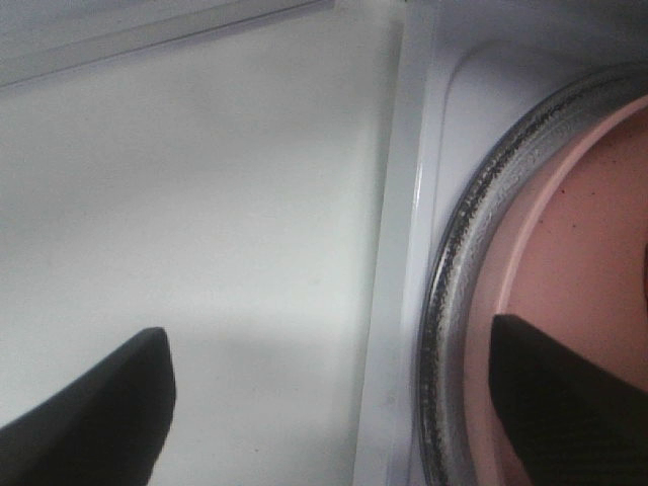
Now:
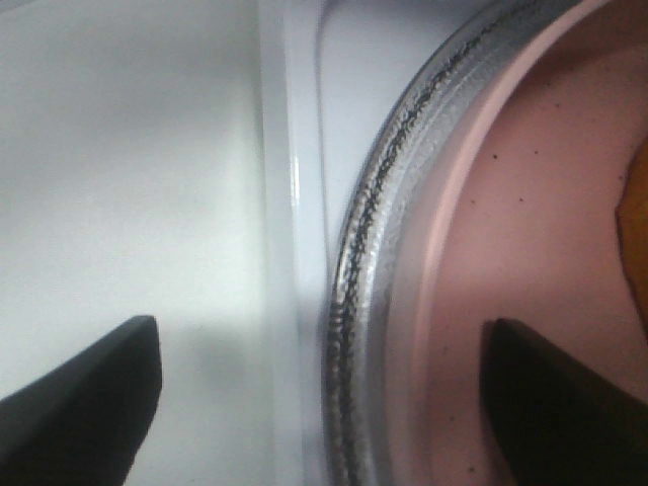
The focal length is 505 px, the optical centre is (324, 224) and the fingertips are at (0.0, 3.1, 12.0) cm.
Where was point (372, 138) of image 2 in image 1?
[473, 163]
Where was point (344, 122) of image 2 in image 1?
[457, 146]
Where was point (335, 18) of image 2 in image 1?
[463, 73]
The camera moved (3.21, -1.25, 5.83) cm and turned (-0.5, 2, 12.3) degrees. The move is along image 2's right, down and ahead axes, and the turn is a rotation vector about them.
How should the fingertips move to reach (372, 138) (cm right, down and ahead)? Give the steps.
Match in image 1: (473, 163)
Lens distortion: small
Corrected for the turn = (473, 163) rotated by (0.5, -2, -12.3) degrees = (438, 131)
Disparity in x = 438 - 372 = 66 px
Pixels from centre = 438 - 324 = 114 px
Depth = (focal length × move right - pixels from centre × move ahead) / disparity = (505 × 3.21 - 114 × 5.83) / 66 = (1621.05 - 664.62) / 66 = 956.43 / 66 = 14.5 cm
Right of the camera = (x - centre x) × depth / focal length = (372 - 324) × 14.5 / 505 = 1.4 cm
Down from the camera = (y - centre y) × depth / focal length = (138 - 224) × 14.5 / 505 = -2.5 cm
Offset = (right, down, depth) - fingertips = (1.4, -2.5, 14.5) - (0.0, 3.1, 12.0) = (1.4, -5.6, 2.5) cm
Would the fingertips close on that exact spot? no
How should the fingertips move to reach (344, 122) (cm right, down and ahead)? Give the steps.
Match in image 1: (457, 146)
Lens distortion: small
Corrected for the turn = (457, 146) rotated by (0.5, -2, -12.3) degrees = (419, 118)
Disparity in x = 419 - 344 = 75 px
Pixels from centre = 419 - 324 = 95 px
Depth = (focal length × move right - pixels from centre × move ahead) / disparity = (505 × 3.21 - 95 × 5.83) / 75 = (1621.05 - 553.85) / 75 = 1067.2 / 75 = 14.2 cm
Right of the camera = (x - centre x) × depth / focal length = (344 - 324) × 14.2 / 505 = 0.6 cm
Down from the camera = (y - centre y) × depth / focal length = (122 - 224) × 14.2 / 505 = -2.9 cm
Offset = (right, down, depth) - fingertips = (0.6, -2.9, 14.2) - (0.0, 3.1, 12.0) = (0.6, -6.0, 2.2) cm
Would the fingertips close on that exact spot? no
